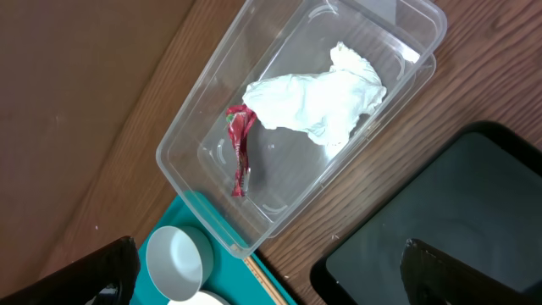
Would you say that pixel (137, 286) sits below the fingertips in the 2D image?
yes

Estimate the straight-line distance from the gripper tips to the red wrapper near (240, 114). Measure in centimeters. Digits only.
31.8

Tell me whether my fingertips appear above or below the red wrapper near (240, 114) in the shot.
below

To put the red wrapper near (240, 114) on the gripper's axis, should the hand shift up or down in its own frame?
down

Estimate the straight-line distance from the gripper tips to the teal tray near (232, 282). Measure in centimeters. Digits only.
39.7

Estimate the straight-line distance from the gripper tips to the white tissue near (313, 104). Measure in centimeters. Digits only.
26.5

